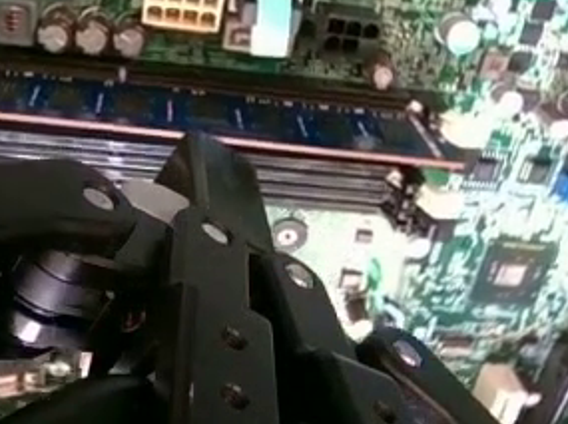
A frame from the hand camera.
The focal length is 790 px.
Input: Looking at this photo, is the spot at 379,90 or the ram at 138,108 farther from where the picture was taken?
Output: The spot at 379,90 is further.
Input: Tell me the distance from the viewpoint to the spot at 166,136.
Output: Around 18.8 cm.
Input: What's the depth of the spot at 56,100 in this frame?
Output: Close to 17.1 cm.
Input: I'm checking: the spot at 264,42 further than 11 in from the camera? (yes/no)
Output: no
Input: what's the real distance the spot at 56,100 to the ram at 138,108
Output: I get 1.9 cm.
